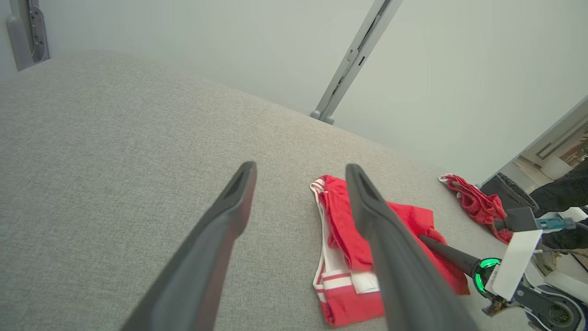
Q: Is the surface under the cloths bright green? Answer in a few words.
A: No, it's grey.
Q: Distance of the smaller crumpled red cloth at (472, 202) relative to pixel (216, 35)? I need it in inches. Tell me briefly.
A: 34.2 in or so.
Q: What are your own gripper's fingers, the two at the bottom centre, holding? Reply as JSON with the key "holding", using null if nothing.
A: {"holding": null}
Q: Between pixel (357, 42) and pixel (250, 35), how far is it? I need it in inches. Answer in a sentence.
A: It comes to 14.3 in.
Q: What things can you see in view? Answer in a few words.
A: Red and white cloths, a grey surface, gripper fingers, another robotic arm, a pale wall with metal rails
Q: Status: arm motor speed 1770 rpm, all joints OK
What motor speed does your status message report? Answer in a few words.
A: 1770 rpm
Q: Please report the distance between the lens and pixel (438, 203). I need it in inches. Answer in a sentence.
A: It's roughly 18.9 in from the lens.
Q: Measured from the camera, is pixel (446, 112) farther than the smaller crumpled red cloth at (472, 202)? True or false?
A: True.
